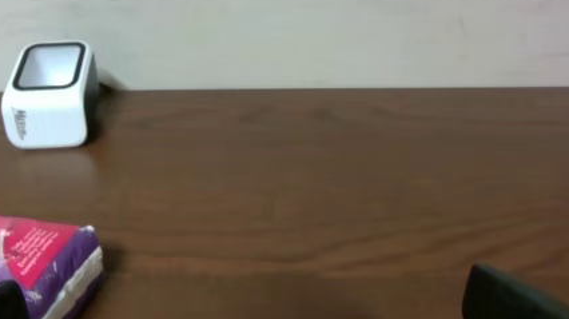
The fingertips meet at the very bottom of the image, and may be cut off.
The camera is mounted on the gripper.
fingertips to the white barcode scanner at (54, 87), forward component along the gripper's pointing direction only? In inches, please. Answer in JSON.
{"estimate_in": 15.0}
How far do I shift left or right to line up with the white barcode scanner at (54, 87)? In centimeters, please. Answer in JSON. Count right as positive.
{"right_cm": -19.8}
